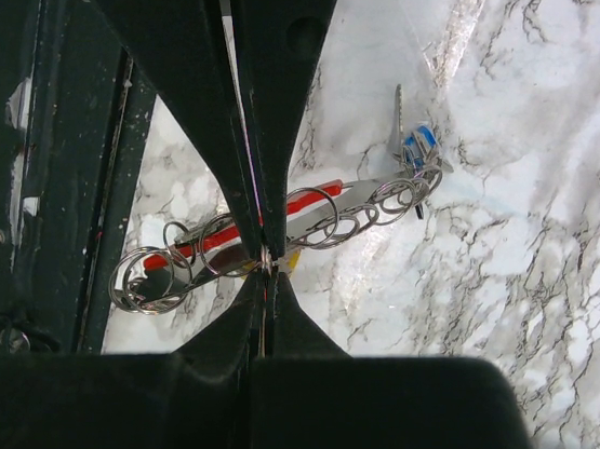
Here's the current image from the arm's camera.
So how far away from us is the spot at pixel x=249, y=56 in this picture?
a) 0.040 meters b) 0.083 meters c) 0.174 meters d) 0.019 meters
b)
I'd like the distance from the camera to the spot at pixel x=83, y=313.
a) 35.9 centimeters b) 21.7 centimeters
a)
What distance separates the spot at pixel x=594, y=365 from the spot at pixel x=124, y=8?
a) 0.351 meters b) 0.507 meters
a)
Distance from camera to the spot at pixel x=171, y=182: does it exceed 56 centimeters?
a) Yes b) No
b)
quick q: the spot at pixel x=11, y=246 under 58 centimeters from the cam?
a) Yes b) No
a)
